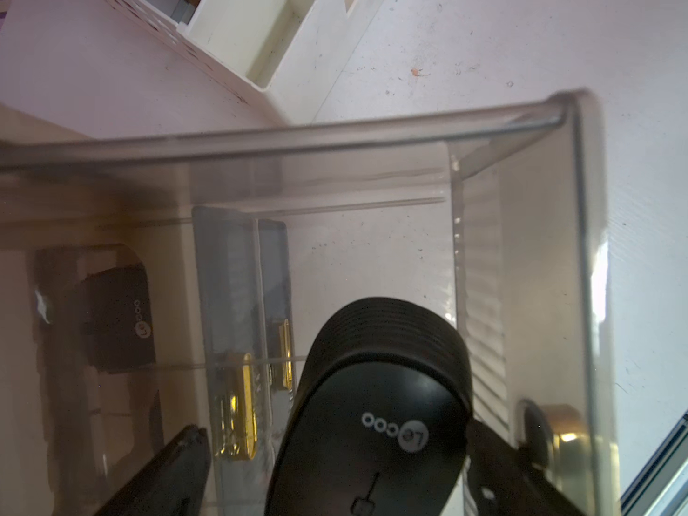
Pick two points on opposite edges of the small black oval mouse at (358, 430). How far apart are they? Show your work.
True size ≈ 5.4 cm
Endpoints: (292, 410), (463, 462)
Apparent size = √((463 - 292)² + (462 - 410)²) = 179 px
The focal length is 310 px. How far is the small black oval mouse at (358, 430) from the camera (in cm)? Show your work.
Distance = focal length · true size / apparent size = 310 · 5.4 / 179 = 9.4 cm
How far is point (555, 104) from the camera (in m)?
0.066
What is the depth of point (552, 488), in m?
0.068
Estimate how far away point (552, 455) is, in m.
0.077
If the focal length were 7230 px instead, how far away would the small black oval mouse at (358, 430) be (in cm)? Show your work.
Distance = focal length · true size / apparent size = 7230 · 5.4 / 179 = 218.1 cm
